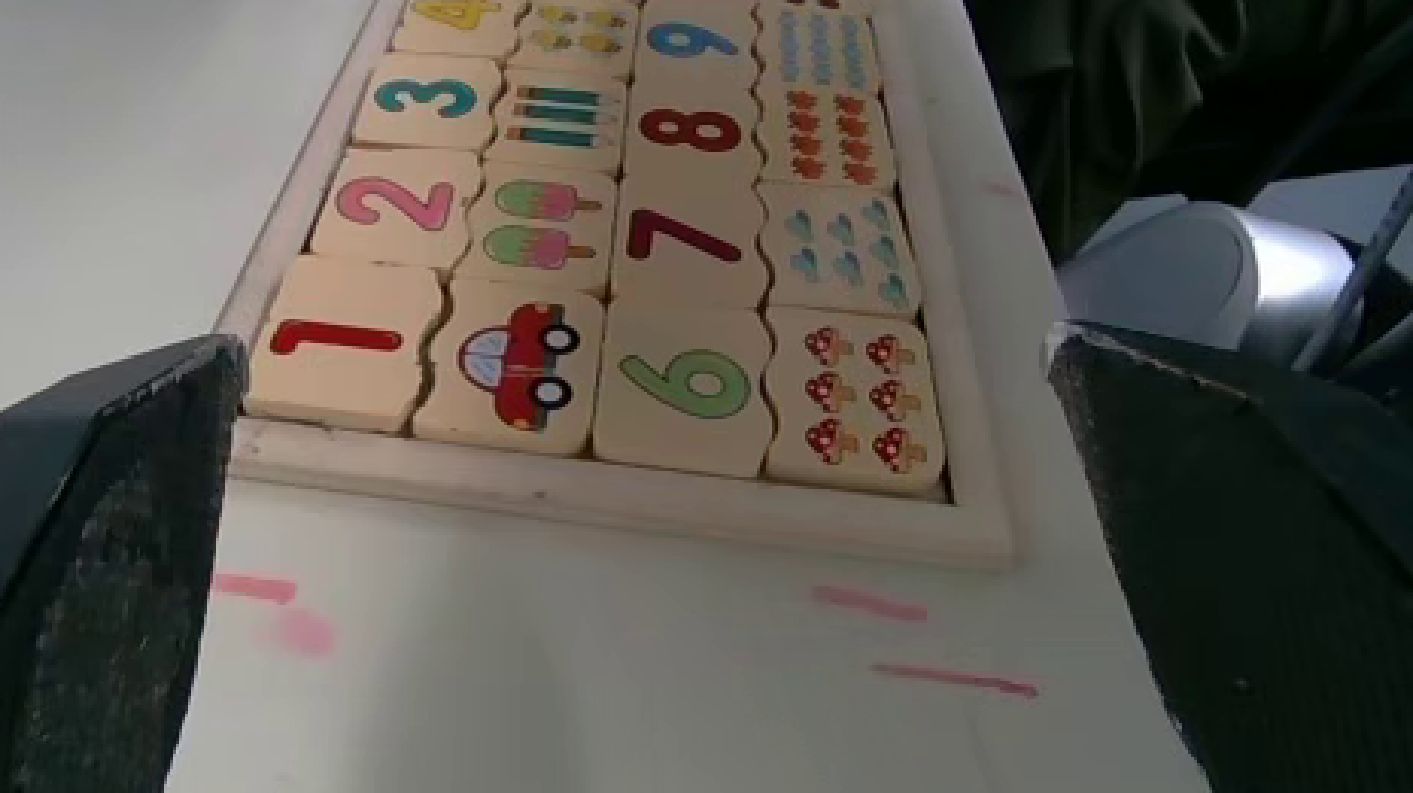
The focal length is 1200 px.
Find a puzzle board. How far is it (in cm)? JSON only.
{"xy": [603, 259], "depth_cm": 22.1}
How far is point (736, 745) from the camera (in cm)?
15.4
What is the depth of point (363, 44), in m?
0.28
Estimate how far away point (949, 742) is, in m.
0.15
